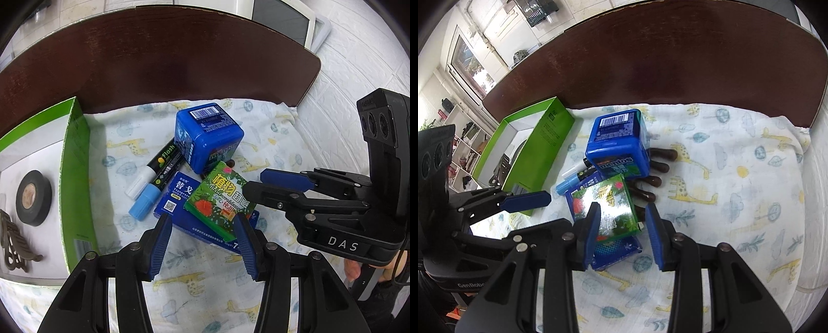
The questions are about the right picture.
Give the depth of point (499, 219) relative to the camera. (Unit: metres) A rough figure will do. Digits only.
0.25
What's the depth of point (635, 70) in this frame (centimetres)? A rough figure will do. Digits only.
17
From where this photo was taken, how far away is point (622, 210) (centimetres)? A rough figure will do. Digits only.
14
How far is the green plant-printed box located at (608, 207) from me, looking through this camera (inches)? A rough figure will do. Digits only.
6
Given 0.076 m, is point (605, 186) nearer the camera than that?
No.
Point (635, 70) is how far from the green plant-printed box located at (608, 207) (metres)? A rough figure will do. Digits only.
0.17
